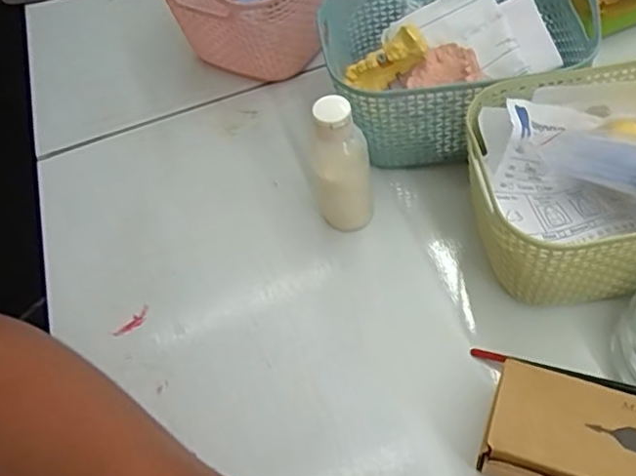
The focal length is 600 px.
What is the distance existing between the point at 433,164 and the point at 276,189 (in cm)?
10.9

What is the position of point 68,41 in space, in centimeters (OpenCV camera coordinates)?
(-24.1, -19.5, 61.3)

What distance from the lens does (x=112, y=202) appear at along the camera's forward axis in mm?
450

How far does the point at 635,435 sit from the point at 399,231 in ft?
0.598

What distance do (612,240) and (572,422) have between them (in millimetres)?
87

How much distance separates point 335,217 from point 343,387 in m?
0.106

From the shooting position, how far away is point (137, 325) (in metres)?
0.384

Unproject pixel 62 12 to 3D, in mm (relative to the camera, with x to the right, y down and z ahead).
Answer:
(-239, -215, 588)

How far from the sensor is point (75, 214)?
1.461 feet

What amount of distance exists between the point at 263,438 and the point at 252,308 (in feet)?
0.259

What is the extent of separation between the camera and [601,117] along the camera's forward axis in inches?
13.76

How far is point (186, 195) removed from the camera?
1.448 ft

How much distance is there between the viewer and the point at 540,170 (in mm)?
344

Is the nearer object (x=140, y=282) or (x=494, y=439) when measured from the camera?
(x=494, y=439)

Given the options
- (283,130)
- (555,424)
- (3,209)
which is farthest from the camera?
(3,209)

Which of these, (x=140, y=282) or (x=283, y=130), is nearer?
(x=140, y=282)

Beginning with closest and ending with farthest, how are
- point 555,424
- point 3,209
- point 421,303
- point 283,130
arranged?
point 555,424
point 421,303
point 283,130
point 3,209

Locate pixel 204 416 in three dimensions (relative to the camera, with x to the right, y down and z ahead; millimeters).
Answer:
(-60, 97, 348)

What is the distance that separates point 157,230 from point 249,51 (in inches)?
5.86

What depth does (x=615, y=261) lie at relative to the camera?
11.26 inches

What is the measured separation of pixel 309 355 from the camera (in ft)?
1.165

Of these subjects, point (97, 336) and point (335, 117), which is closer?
point (335, 117)

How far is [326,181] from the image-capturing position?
0.348 metres
